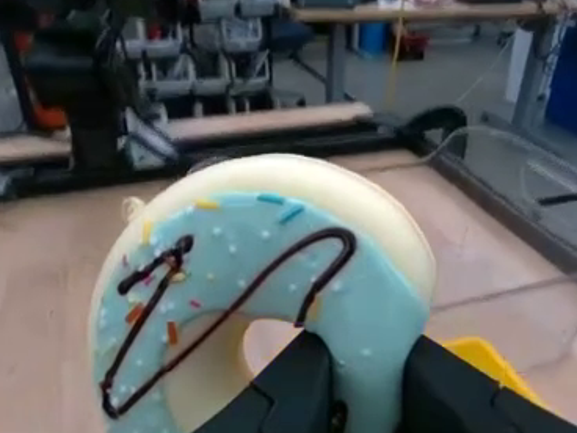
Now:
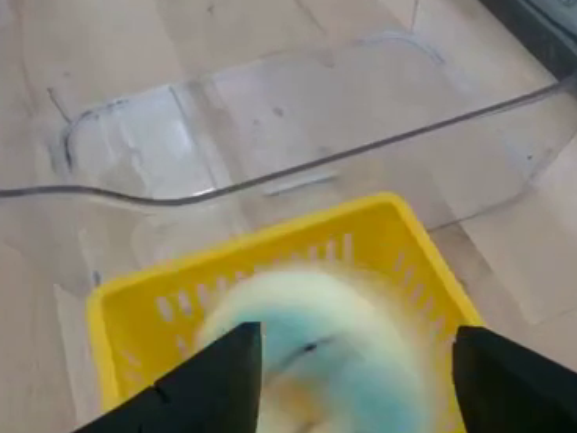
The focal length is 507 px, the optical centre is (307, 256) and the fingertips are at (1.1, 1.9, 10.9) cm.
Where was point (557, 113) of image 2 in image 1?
[573, 299]
